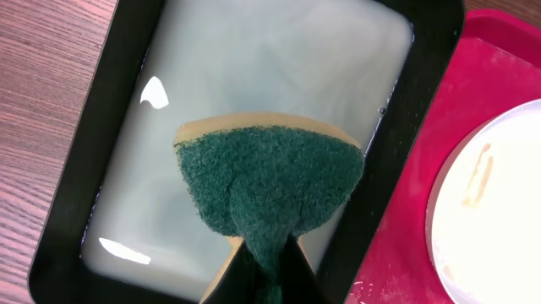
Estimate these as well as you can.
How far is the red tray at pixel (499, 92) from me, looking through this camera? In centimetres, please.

About 21.0 centimetres.

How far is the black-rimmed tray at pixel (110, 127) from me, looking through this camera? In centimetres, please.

About 17.5 centimetres.

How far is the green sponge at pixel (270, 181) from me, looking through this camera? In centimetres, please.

About 7.9 centimetres.

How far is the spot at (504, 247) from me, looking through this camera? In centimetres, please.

About 22.6 centimetres.

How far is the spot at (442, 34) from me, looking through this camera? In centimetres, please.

About 17.3 centimetres.

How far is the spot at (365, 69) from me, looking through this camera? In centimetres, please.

About 19.8 centimetres.

